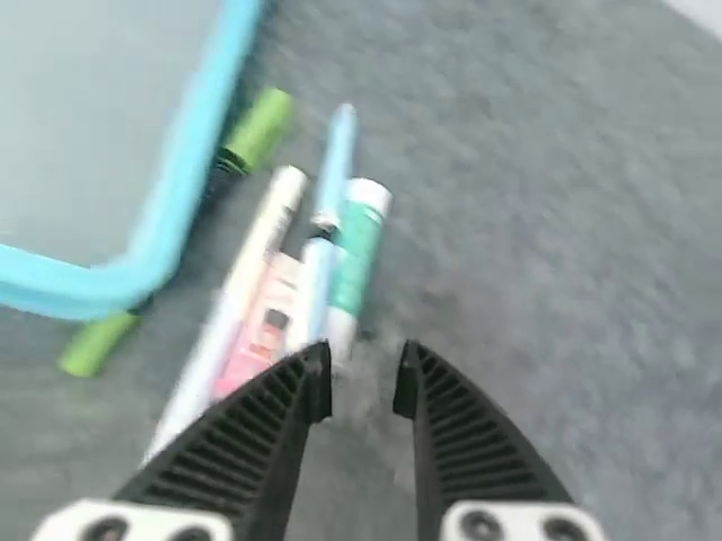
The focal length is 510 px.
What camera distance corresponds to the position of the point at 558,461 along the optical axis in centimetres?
23.0

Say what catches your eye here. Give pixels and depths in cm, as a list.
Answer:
- green-and-white tube [358, 249]: 20.8 cm
- blue pen [331, 187]: 22.5 cm

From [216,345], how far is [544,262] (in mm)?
167

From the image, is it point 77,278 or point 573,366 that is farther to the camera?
point 573,366

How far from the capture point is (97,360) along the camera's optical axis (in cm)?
17.5

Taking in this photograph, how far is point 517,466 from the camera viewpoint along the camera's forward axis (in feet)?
0.295

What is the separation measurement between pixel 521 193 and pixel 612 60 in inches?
5.19

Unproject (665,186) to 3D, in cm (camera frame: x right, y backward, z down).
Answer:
(17.6, -30.6, -5.1)

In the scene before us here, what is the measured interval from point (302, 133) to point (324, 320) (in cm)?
9.4

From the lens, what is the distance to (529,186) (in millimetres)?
271

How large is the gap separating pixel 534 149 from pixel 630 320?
4.12 inches

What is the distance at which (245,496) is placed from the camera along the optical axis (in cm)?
8.2

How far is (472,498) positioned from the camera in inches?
3.24

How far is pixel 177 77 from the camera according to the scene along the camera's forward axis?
0.728 ft

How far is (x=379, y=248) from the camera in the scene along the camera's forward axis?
0.756 feet

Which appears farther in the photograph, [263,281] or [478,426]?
[263,281]

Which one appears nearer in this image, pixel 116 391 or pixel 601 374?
pixel 116 391

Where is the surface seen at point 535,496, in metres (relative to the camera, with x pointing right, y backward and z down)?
(0.026, -0.082, 0.036)
